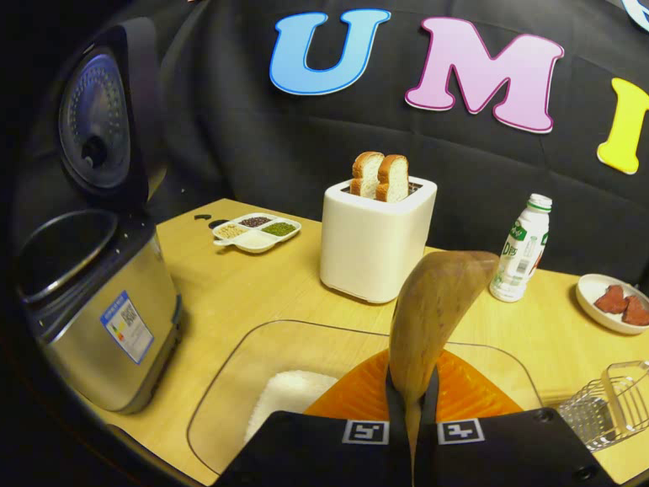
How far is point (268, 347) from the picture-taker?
28.9cm

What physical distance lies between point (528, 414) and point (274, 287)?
0.373 meters

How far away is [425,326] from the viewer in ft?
0.272

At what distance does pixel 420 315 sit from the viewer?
8.3cm

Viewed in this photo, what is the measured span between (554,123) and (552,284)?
16.79 inches

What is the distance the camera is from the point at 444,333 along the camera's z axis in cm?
8.2

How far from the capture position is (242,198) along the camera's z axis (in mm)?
779

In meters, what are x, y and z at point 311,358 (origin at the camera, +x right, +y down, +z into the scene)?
(-0.024, 0.143, 0.276)

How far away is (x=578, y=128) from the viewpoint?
1.176 feet

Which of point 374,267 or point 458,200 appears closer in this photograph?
point 374,267

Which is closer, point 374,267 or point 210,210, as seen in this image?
point 374,267

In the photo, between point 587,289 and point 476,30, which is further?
point 476,30

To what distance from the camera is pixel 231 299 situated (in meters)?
0.366

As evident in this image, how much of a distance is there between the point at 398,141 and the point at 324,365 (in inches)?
21.03

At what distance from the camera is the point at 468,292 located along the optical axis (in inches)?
3.03

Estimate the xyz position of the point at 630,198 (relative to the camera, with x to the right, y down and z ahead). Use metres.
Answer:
(0.777, -0.128, 0.344)

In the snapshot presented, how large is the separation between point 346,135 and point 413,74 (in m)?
0.231
